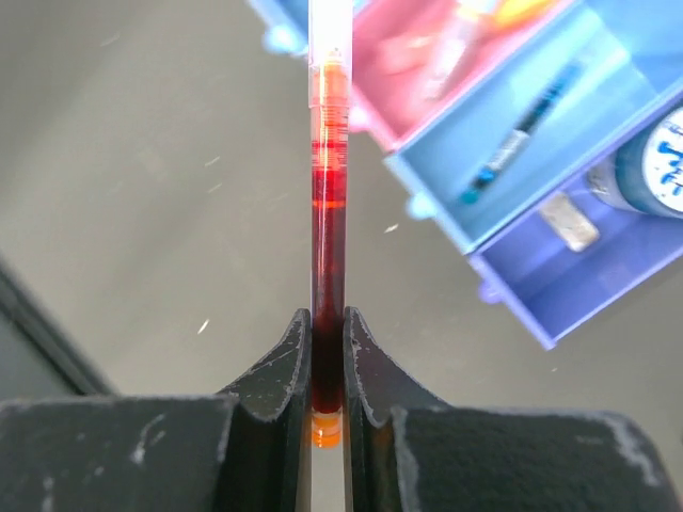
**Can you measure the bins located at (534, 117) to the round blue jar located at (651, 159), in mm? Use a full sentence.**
The vector from the bins located at (534, 117) to the round blue jar located at (651, 159) has a length of 88 mm.

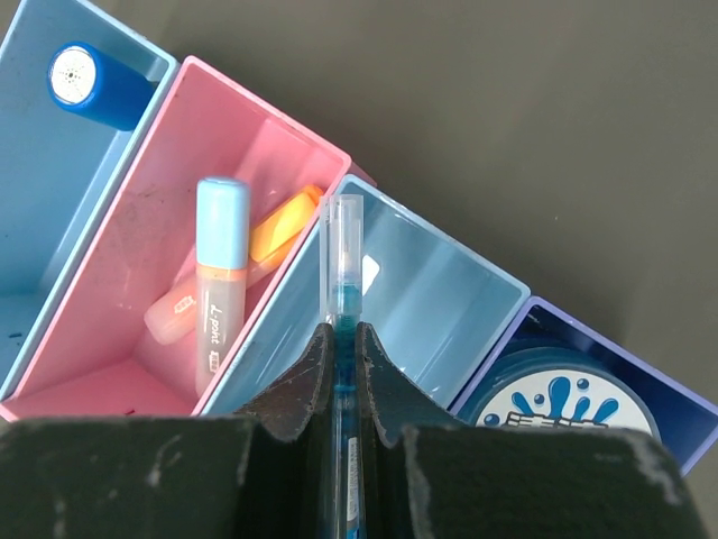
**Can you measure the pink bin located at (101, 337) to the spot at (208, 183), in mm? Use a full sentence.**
The vector from the pink bin located at (101, 337) to the spot at (208, 183) has a length of 95 mm.

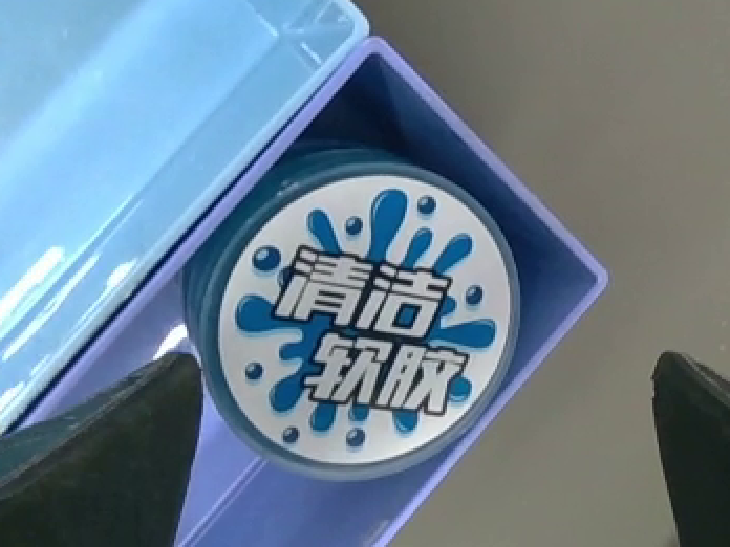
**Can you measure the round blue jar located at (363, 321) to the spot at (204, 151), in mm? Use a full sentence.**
The vector from the round blue jar located at (363, 321) to the spot at (204, 151) has a length of 73 mm.

